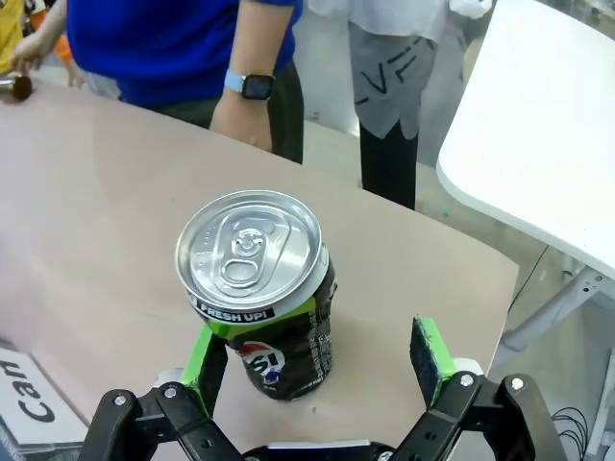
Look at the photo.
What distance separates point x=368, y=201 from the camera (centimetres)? 29.7 cm.
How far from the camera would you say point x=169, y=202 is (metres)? 0.309 m.
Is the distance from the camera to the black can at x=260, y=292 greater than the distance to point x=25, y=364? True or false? False.
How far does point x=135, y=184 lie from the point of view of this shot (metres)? 0.326 m.
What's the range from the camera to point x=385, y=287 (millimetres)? 250 mm.
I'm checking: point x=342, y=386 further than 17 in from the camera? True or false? False.
